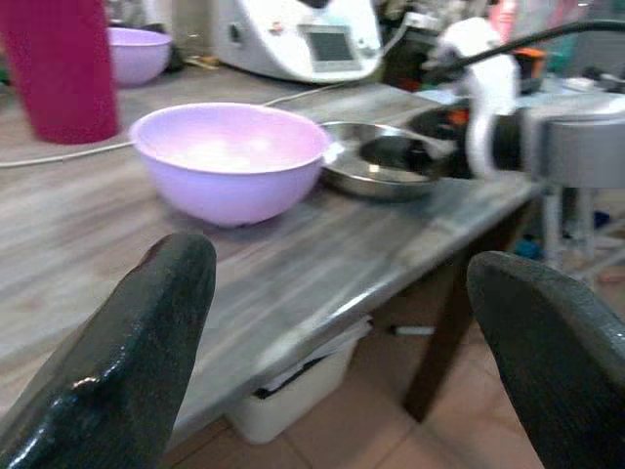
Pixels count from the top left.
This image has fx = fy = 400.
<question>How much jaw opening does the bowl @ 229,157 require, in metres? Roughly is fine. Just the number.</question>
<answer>0.12</answer>
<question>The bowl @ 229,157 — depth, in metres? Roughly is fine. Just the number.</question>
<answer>0.35</answer>
